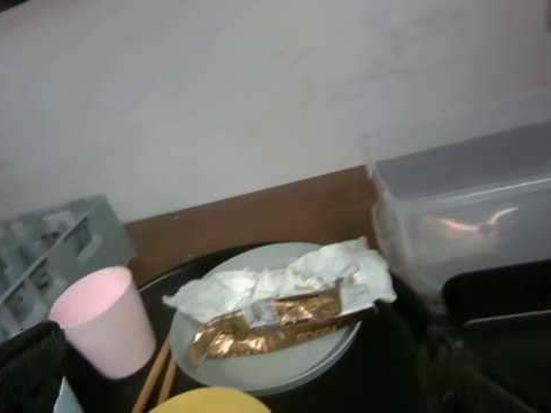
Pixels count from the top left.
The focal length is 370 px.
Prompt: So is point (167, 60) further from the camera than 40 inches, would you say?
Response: No.

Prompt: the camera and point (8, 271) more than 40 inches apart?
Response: No.

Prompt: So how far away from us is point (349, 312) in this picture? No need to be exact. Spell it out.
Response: Eleven inches.

